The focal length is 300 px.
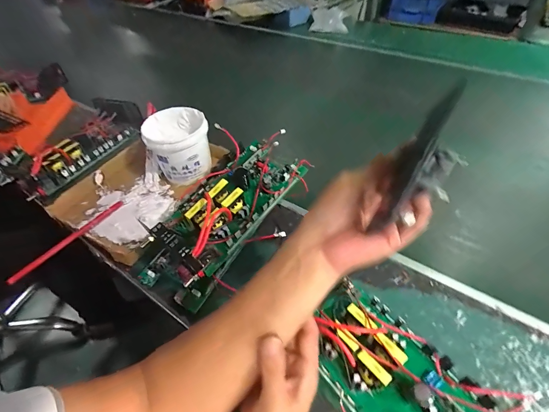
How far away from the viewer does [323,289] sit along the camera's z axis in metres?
0.26

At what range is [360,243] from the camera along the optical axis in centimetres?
25.6

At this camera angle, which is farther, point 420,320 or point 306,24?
point 306,24

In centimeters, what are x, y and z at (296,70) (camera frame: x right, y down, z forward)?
(10.8, -66.8, 146.1)

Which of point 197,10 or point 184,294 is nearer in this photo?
point 184,294

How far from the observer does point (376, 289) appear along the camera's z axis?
1.477ft

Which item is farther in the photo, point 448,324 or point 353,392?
point 448,324

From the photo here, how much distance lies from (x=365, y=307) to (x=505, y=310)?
0.683 ft

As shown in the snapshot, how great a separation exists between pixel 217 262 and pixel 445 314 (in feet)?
1.11

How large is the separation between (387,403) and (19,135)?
98.0 centimetres

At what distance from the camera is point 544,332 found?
402 mm

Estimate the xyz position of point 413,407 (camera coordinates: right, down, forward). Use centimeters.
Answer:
(16.6, 24.1, 35.2)

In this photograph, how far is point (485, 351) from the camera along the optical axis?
1.279ft

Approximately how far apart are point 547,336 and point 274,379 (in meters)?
0.39

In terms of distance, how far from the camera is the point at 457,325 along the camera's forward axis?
41.2cm

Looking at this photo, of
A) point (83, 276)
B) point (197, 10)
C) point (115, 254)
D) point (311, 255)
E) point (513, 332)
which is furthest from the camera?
point (197, 10)

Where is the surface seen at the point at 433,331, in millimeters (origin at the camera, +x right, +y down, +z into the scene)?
(220, 173, 409)

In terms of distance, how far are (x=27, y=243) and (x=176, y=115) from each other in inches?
23.73

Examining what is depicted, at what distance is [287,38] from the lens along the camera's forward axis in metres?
1.34

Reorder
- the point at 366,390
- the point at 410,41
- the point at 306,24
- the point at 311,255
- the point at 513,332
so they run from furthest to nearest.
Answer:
the point at 306,24 > the point at 410,41 > the point at 513,332 > the point at 366,390 > the point at 311,255

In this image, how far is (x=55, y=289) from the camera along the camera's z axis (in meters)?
0.99

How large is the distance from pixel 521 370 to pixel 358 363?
0.684 ft

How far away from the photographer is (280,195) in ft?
1.67
